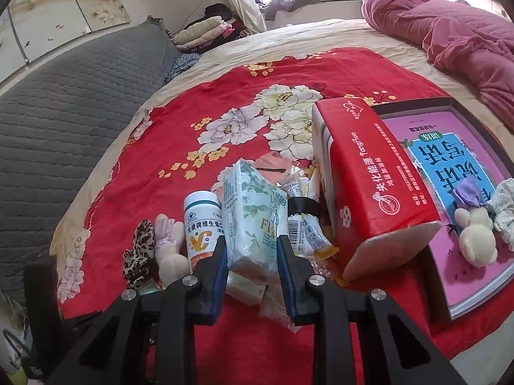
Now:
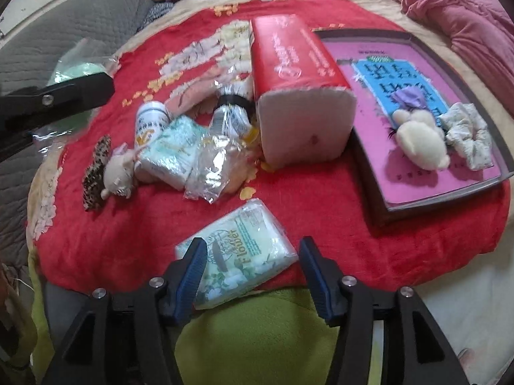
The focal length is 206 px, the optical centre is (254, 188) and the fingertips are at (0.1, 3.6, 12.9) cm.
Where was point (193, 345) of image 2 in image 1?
out of view
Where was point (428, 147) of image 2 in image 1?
[485, 249]
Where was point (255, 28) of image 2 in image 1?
[329, 122]
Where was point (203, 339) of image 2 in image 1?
out of view
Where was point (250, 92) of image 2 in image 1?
[318, 192]
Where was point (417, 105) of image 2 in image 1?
[476, 203]
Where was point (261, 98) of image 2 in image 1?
[367, 241]
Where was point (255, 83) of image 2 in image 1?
[345, 205]
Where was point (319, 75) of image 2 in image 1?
[415, 205]
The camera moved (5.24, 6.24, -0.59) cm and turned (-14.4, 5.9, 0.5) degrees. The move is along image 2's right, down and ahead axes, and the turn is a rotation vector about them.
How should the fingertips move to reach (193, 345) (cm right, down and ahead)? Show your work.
In image 1: out of view, so can't triangulate
Estimated depth ≈ 11.9 cm
Right of the camera ≈ -4.7 cm
Down from the camera ≈ 12.1 cm
Offset = (right, down, depth) - fingertips = (-4.7, 12.1, 11.9) - (0.1, 3.6, 12.9) = (-4.8, 8.5, -1.0) cm
Between the fingers? no
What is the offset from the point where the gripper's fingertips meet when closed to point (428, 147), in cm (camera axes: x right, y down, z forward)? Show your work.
In image 1: (485, 249)
Lens distortion: too large to triangulate
Estimated depth ≈ 12.3 cm
Right of the camera ≈ 14.5 cm
Down from the camera ≈ -3.4 cm
Offset = (right, down, depth) - fingertips = (14.5, -3.4, 12.3) - (0.1, 3.6, 12.9) = (14.4, -7.0, -0.6) cm
Between the fingers? no
